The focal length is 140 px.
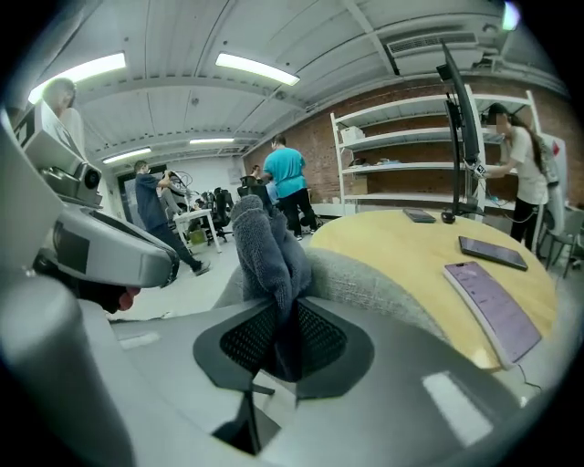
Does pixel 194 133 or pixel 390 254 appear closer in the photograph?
pixel 390 254

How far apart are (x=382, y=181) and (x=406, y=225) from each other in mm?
2349

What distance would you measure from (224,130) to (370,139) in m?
3.808

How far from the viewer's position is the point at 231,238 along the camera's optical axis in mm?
2904

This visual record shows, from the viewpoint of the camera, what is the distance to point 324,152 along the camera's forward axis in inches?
109.94

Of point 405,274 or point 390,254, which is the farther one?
point 390,254

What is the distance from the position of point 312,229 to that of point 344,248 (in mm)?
2036

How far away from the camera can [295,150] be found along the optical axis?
1.847 m

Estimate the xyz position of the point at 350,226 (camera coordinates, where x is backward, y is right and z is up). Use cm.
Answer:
(-39.2, 18.1, 0.6)

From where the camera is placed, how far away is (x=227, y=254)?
7.073 feet

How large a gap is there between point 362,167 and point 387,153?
0.685m

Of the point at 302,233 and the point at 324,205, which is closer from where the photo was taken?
the point at 302,233

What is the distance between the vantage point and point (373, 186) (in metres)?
2.251

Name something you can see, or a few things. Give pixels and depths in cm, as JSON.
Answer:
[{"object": "cloth", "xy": [268, 244], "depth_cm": 9.7}]

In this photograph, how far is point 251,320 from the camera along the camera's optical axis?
0.072 m

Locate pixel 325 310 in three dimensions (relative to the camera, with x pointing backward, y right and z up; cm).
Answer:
(-7.9, 2.2, -5.2)

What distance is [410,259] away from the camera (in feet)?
0.628

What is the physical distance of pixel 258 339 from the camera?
0.077 m
